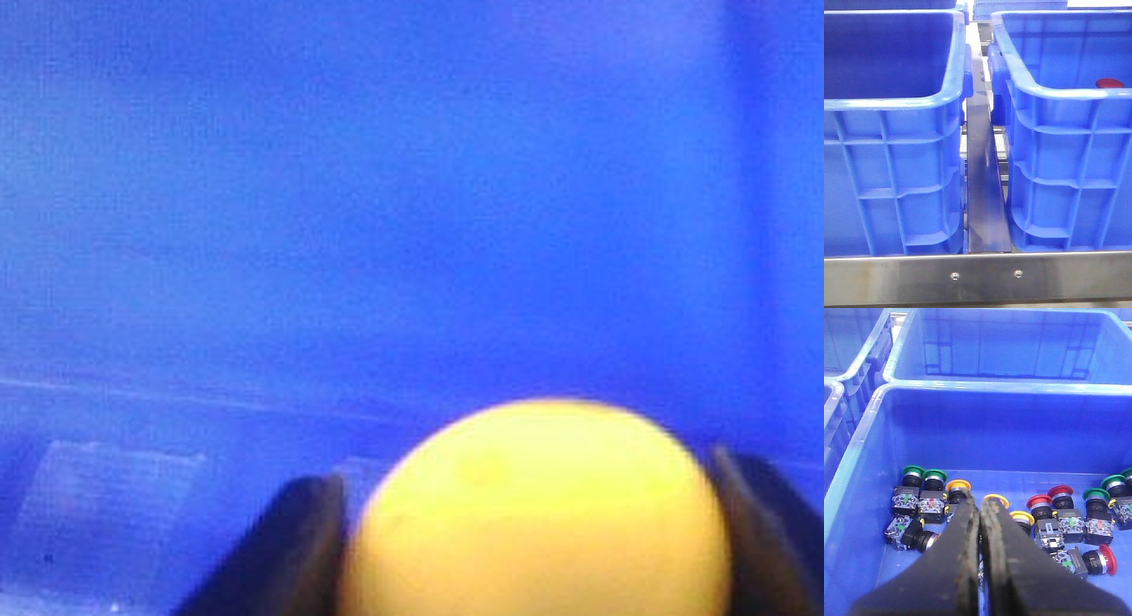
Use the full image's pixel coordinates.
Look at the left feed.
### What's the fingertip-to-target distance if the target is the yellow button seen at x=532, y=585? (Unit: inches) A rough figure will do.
Approximately 1 inch

